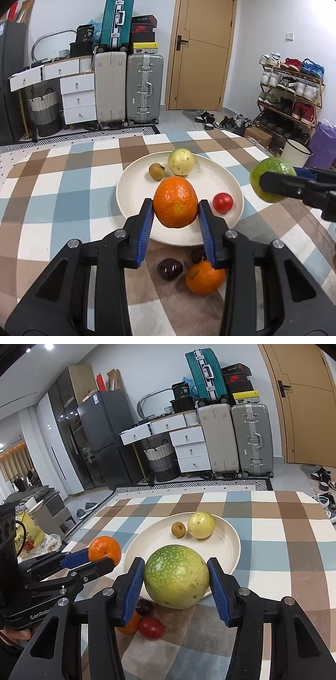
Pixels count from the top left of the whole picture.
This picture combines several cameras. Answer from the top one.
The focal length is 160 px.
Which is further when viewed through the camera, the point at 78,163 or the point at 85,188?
the point at 78,163

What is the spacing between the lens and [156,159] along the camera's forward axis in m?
0.398

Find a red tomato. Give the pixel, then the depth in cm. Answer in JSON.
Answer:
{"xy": [222, 202], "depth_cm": 28.2}

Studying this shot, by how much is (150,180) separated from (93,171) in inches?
6.03

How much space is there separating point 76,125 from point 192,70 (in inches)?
79.26

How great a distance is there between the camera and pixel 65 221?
9.90 inches

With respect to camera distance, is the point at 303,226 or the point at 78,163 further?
the point at 78,163

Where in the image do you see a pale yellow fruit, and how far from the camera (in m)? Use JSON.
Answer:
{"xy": [182, 161], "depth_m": 0.349}

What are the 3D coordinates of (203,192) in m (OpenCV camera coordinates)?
(0.078, 0.054, 0.341)

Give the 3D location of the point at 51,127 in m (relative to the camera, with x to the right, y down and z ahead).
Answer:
(-1.566, -0.521, 1.652)

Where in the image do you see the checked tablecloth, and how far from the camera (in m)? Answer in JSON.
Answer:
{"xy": [51, 196], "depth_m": 0.290}

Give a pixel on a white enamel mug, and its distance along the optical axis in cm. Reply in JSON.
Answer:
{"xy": [296, 153], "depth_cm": 115.4}

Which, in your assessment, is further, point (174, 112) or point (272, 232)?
point (174, 112)

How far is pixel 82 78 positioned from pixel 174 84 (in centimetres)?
148.1

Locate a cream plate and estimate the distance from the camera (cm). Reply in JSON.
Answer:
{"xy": [134, 186], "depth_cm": 33.8}

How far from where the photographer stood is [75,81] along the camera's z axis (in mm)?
1431

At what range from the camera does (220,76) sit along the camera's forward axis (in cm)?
243.3

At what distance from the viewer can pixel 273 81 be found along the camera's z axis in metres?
1.391

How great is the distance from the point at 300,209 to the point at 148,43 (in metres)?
2.063

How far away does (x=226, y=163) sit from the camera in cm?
45.4

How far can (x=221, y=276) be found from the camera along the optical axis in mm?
162

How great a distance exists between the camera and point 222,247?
0.225 feet

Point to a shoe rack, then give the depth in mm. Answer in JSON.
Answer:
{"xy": [288, 98], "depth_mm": 1433}
